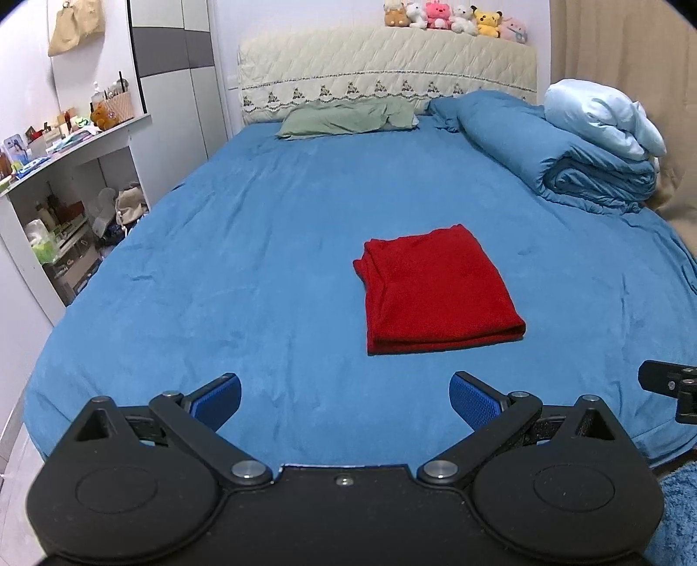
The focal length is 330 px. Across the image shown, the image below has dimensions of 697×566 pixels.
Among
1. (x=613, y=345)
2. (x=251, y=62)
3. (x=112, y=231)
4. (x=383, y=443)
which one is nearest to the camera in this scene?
(x=383, y=443)

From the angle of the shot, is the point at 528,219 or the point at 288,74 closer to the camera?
the point at 528,219

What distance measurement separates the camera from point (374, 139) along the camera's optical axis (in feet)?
4.014

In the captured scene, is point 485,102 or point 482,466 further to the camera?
point 485,102

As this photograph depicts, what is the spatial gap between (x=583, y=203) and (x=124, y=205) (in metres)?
1.579

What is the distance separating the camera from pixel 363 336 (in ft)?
1.416

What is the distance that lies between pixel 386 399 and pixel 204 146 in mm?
1666

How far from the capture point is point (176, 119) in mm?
1144

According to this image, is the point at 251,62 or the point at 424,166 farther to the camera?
the point at 251,62

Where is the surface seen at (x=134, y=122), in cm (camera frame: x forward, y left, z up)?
(83.4, 77.5, 65.0)

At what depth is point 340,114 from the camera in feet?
4.391

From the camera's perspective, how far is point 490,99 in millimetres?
1054

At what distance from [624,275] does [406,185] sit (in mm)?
598

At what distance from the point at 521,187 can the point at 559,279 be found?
0.425 m

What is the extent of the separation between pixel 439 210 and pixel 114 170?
4.130 ft

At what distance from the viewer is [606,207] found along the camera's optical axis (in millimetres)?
703

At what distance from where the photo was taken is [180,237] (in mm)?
678

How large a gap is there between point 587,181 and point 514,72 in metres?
1.278

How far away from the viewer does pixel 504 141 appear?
2.857 feet

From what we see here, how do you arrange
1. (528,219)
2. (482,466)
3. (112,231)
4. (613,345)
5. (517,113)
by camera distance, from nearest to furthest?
(482,466) → (613,345) → (528,219) → (517,113) → (112,231)

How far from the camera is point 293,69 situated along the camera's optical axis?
4.742ft

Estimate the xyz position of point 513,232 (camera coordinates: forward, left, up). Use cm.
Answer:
(61.9, -35.7, 15.1)

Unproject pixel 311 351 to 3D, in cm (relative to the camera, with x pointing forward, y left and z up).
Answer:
(41.7, 4.8, -6.4)
